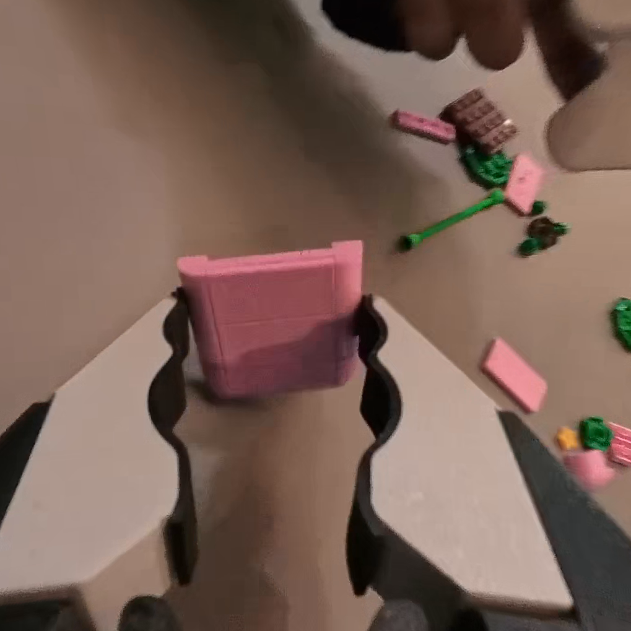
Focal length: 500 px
(1) Tell me the distance from the viewpoint to point (x=586, y=220).
1) 7.8 inches
2) 11.3 inches
Solution: 2
(2) Tell me the distance from the camera to point (x=310, y=509).
1) 3.9 inches
2) 2.4 inches
3) 10.2 inches
4) 6.3 inches
Solution: 4
(3) Given point (x=275, y=587) and point (x=439, y=426), return the one farther from the camera.
1) point (x=275, y=587)
2) point (x=439, y=426)
Solution: 1
(4) i need the depth for point (x=550, y=541)
1) 5.7 inches
2) 1.9 inches
3) 2.7 inches
4) 3.9 inches
Solution: 3
(5) Estimate how far from the lens point (x=220, y=138) is.
1) 3.8 inches
2) 7.3 inches
Solution: 2
(6) Please compute the straight-line distance between point (x=586, y=220) and point (x=275, y=587).
1) 9.8 inches
2) 36.1 inches
3) 18.8 inches
Solution: 1
